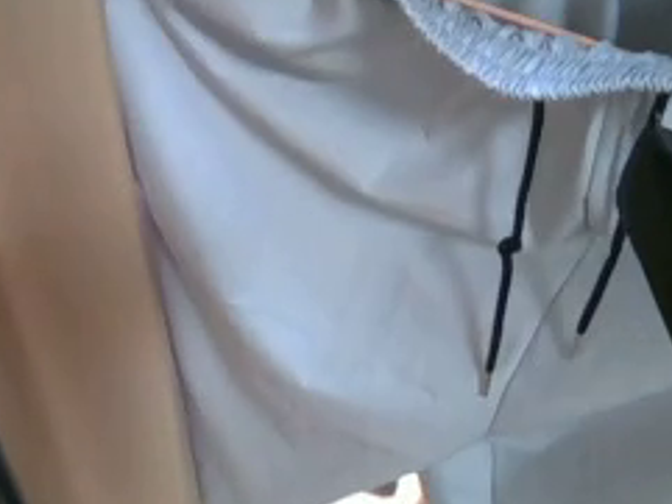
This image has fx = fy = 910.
depth from camera for point [288, 135]
(in cm) No need to be exact. Leave out the unit.
51
depth from camera for point [302, 238]
(in cm) No need to be exact. Leave out the unit.
55
depth from camera for point [296, 494]
(in cm) No need to be exact. Leave out the unit.
75
depth from camera for point [154, 240]
(in cm) No need to be exact. Leave out the unit.
63
